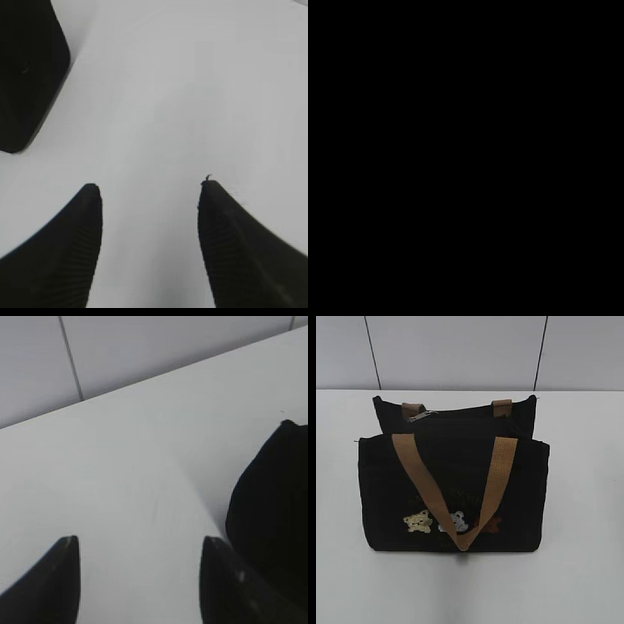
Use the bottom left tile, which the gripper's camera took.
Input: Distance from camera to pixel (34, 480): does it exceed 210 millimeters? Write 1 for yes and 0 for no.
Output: 1
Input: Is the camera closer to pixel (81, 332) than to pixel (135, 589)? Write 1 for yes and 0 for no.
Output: 0
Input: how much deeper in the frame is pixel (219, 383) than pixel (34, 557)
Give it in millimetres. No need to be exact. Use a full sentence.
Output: Subtracting the depth of pixel (34, 557) from that of pixel (219, 383) gives 179 millimeters.
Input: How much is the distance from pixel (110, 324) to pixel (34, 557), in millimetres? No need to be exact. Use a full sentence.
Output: The real-world distance between pixel (110, 324) and pixel (34, 557) is approximately 352 millimeters.
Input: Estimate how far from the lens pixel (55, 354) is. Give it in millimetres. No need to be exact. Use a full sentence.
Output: Looking through the camera, pixel (55, 354) is about 542 millimeters away.
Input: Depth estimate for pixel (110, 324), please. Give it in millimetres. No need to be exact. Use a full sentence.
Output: The depth of pixel (110, 324) is 551 millimeters.
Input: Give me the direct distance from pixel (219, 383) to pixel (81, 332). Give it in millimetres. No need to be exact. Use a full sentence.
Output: In the real scene, pixel (219, 383) and pixel (81, 332) are separated by 234 millimeters, point to point.
